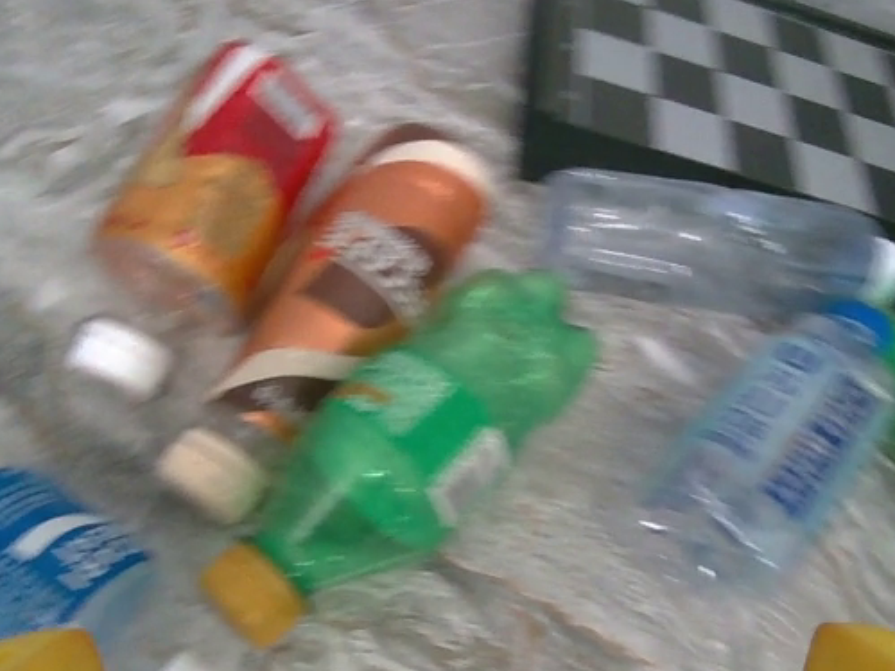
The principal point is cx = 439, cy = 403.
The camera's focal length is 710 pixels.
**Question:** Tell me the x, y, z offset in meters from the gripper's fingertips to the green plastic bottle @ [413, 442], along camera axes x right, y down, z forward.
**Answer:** (-0.009, -0.023, 0.115)

